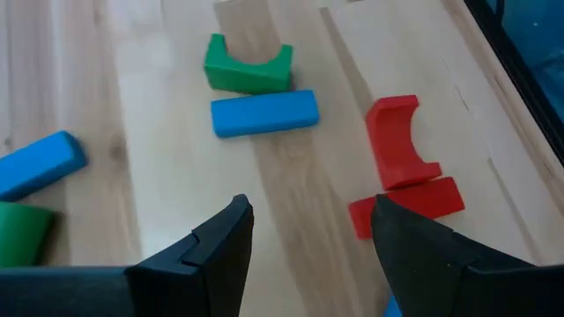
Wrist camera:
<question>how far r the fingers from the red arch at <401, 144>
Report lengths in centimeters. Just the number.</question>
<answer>12.6</answer>
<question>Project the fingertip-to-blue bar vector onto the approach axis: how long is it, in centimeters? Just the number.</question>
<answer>10.8</answer>
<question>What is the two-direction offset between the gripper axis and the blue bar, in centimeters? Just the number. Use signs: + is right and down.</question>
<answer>[-2.5, -1.8]</answer>
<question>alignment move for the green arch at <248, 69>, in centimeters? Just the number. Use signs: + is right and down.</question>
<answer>[-3.5, -4.8]</answer>
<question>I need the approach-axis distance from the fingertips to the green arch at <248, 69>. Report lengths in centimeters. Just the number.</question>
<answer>11.1</answer>
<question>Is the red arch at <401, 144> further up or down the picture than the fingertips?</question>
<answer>up</answer>
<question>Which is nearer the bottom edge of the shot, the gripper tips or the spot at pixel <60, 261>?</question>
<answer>the spot at pixel <60, 261></answer>
